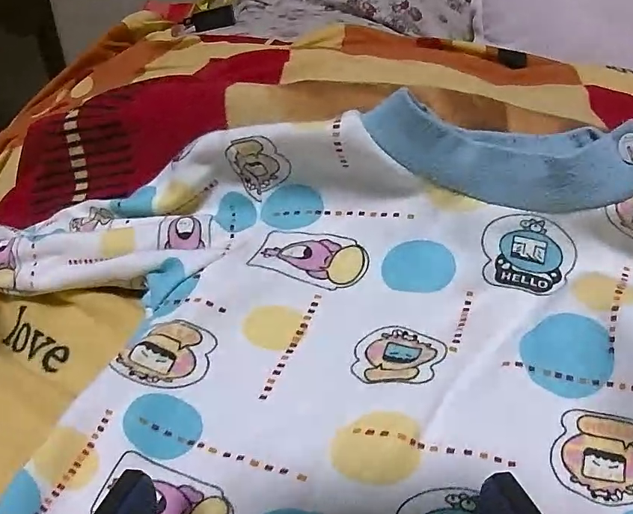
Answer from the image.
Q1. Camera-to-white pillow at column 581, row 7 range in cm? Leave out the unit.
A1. 51.8

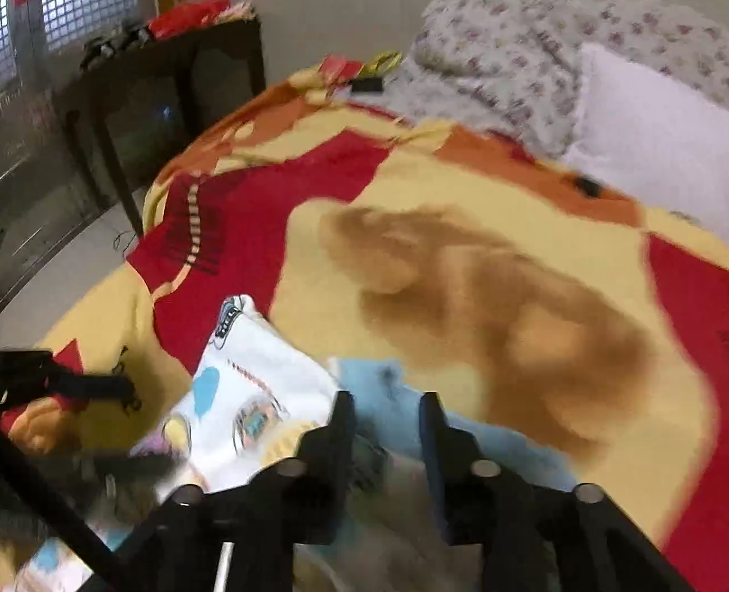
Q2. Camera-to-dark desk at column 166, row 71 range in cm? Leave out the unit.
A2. 109.4

